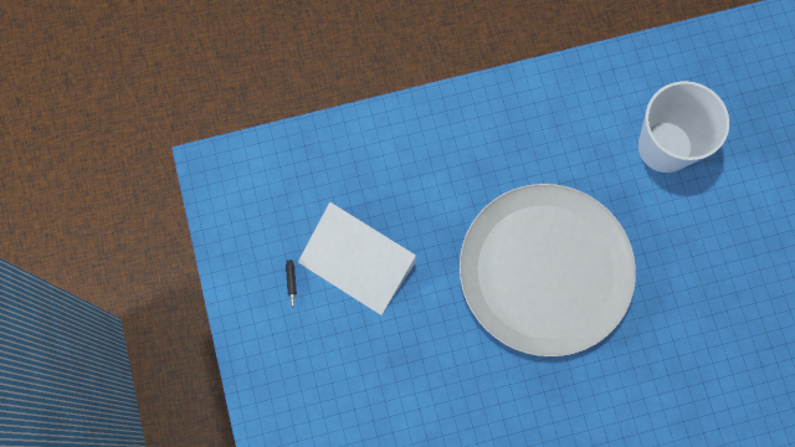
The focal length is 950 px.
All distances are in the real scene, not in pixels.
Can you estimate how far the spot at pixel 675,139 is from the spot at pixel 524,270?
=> approx. 9.5 in
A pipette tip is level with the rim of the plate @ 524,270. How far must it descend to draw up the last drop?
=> approx. 0.6 in
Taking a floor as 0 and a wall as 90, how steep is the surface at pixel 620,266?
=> approx. 30 degrees
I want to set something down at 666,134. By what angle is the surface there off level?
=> approx. 0 degrees
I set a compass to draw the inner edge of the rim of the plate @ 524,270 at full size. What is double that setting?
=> approx. 7.8 in
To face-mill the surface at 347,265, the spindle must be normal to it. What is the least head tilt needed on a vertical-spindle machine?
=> approx. 29 degrees
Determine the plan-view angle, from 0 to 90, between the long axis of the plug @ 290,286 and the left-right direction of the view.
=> approx. 84 degrees
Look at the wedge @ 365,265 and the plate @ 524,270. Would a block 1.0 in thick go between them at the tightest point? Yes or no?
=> yes
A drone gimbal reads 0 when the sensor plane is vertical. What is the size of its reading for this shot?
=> approx. 76 degrees
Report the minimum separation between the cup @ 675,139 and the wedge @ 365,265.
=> approx. 11.4 in
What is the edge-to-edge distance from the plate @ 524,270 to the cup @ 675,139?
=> approx. 3.0 in
